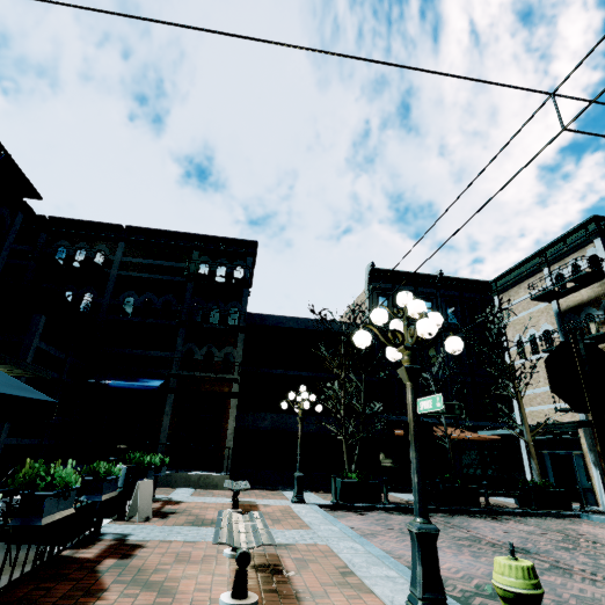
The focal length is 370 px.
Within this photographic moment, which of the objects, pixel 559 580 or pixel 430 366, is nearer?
pixel 559 580

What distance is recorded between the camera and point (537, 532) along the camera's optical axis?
34.1ft

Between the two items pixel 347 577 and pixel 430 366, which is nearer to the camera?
pixel 347 577

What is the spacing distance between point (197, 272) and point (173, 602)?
57.6 ft

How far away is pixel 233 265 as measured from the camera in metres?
20.8

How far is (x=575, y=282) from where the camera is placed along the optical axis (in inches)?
665

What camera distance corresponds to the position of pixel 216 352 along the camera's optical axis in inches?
745

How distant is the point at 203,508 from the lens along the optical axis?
1033 centimetres

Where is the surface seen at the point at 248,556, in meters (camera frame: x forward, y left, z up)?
(4.17, 0.60, -2.78)

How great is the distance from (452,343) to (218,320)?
14467 millimetres

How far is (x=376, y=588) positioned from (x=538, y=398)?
60.9 ft

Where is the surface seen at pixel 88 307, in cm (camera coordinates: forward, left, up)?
(1749, 1026, -23)

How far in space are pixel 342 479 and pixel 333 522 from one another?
166 inches

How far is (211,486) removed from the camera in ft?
48.4

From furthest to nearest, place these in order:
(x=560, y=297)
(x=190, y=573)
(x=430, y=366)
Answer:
1. (x=430, y=366)
2. (x=560, y=297)
3. (x=190, y=573)

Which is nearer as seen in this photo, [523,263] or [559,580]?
[559,580]

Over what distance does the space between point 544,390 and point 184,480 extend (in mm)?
17631

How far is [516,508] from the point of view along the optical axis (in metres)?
14.3

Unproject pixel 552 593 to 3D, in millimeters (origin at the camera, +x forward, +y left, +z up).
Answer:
(5565, -3547, -4145)

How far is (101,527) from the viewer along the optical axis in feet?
22.5

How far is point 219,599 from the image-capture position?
4.17 m

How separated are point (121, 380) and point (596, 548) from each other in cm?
1654

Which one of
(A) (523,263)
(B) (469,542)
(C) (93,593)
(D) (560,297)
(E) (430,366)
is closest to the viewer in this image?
(C) (93,593)
